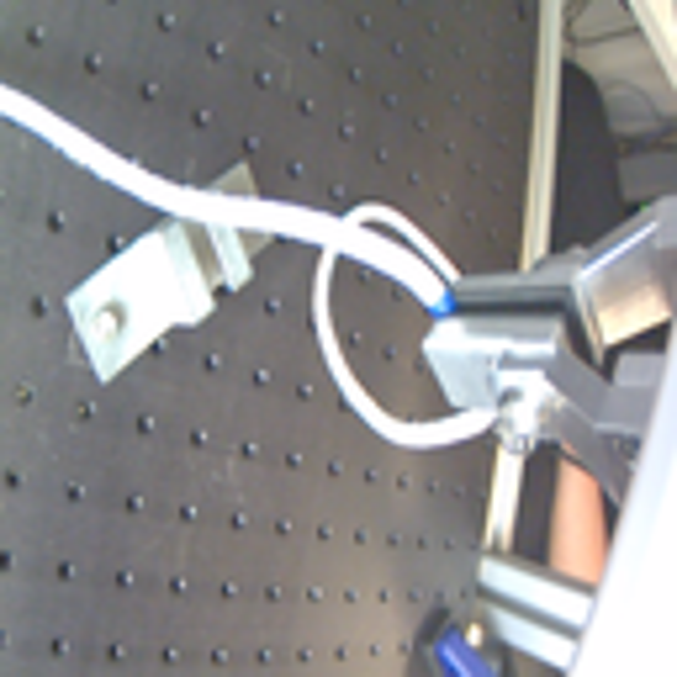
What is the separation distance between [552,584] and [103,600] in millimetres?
264

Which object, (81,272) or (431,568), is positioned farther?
(431,568)

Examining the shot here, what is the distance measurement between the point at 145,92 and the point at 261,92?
5.3 centimetres

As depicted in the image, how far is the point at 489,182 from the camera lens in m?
0.34

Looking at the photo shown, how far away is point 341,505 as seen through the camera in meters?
0.28

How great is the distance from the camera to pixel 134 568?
21.6cm

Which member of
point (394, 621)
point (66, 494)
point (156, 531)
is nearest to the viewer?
point (66, 494)

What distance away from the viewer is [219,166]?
233 mm

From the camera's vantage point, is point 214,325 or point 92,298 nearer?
point 92,298

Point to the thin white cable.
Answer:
[325, 319]

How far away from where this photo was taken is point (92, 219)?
0.661ft

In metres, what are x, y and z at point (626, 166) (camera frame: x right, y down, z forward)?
(0.704, -0.320, 1.219)

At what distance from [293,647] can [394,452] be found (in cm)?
9.5

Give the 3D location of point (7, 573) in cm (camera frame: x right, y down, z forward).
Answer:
(-12.4, 6.6, 18.4)

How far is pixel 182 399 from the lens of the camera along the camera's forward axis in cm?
22.8

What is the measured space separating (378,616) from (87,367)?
0.19 m

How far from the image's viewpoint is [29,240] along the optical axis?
18.7cm

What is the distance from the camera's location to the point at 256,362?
0.815 ft
